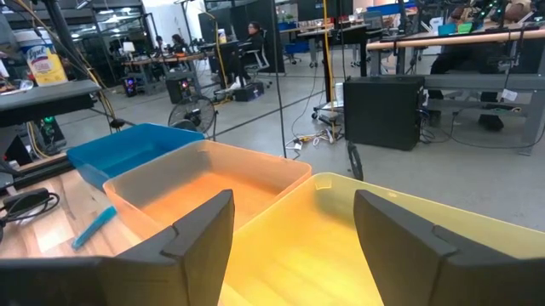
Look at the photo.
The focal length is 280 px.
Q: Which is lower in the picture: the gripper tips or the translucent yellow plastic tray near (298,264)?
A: The translucent yellow plastic tray near (298,264) is lower in the picture.
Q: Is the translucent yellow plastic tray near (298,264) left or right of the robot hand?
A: Going by the photo, right.
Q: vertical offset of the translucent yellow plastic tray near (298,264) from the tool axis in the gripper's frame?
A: Shift 16.0 centimeters down.
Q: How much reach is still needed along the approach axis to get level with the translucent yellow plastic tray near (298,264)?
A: Close to 14.1 centimeters.
